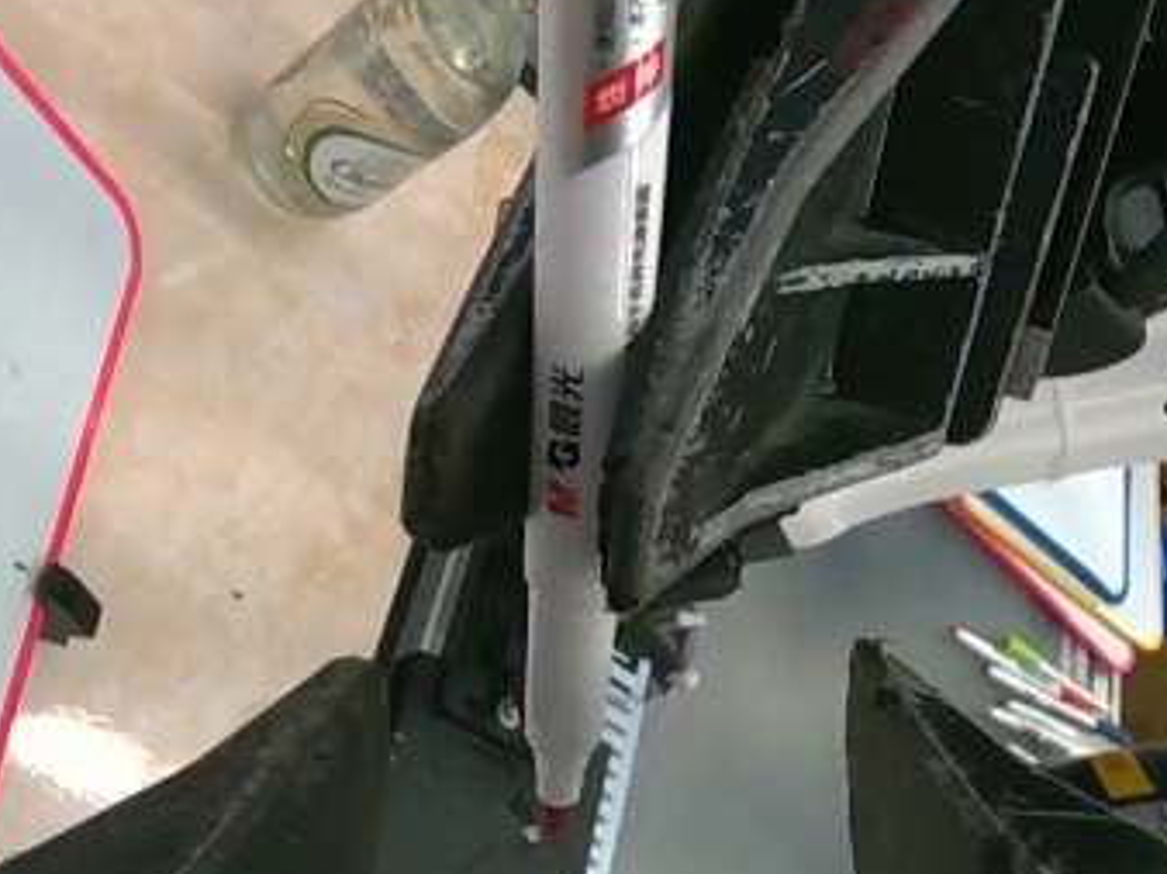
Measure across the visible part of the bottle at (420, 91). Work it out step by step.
Physical size: about 6.4 cm
Edge pixels: (356, 5), (458, 141)
Size in the image = sqrt((458 - 356)^2 + (141 - 5)^2) = 170 px
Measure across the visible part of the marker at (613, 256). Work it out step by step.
Physical size: about 1.0 cm
Edge pixels: (536, 252), (657, 259)
Size in the image = sqrt((657 - 536)^2 + (259 - 252)^2) = 121 px
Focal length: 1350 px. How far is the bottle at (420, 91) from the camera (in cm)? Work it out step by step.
Distance from the camera = focal length * physical size / size in the image = 1350 * 6.4 / 170 = 50.8 cm
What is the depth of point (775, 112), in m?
0.126
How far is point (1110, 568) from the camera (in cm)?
101.0
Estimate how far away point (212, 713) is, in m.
0.506
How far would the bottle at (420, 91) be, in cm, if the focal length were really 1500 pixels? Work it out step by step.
Distance from the camera = focal length * physical size / size in the image = 1500 * 6.4 / 170 = 56.5 cm
